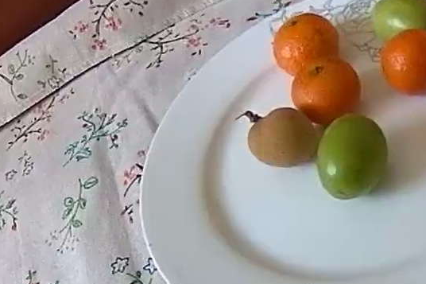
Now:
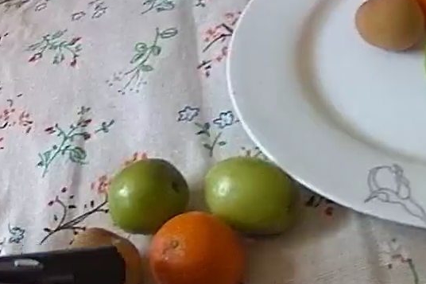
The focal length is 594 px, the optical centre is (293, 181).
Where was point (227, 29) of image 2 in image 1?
[140, 170]
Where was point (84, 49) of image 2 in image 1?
[21, 211]
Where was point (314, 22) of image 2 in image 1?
[216, 146]
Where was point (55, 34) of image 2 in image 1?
out of view
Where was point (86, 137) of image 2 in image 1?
out of view
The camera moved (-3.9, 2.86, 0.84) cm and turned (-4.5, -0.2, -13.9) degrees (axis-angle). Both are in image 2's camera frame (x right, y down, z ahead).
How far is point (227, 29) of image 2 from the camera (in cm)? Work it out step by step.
In image 1: (140, 170)
Lens distortion: too large to triangulate
Depth by eye ≈ 29.7 cm
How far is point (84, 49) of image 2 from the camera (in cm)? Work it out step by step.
In image 1: (21, 211)
Lens distortion: too large to triangulate
Depth by eye ≈ 32.2 cm
